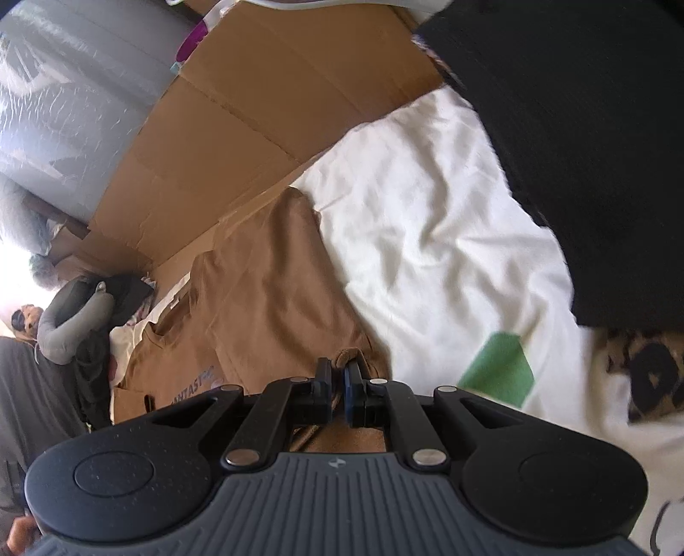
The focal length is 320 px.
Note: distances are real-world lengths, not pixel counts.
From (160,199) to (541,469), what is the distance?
0.619m

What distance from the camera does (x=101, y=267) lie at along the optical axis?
0.681m

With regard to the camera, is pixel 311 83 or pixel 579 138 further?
pixel 311 83

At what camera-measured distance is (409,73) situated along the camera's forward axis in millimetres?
279

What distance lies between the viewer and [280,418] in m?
0.071

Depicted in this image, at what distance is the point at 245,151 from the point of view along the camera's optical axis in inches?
15.74

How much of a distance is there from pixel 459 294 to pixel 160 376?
0.440 meters

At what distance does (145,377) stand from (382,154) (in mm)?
505

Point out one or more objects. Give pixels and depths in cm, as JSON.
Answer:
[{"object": "cardboard", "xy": [265, 102], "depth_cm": 32.4}]

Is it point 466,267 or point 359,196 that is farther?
point 359,196

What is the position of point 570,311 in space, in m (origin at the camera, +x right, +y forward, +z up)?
(0.123, 0.137, -0.011)

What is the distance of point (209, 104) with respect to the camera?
0.324 m

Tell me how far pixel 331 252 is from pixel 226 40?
25.8 centimetres

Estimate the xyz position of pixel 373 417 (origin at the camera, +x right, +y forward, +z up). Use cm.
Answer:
(1.0, 9.2, -3.9)

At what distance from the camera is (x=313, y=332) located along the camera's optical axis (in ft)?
0.842

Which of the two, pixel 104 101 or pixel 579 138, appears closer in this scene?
pixel 579 138

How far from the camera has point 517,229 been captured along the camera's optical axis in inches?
7.10

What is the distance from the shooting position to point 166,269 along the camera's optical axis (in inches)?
26.33
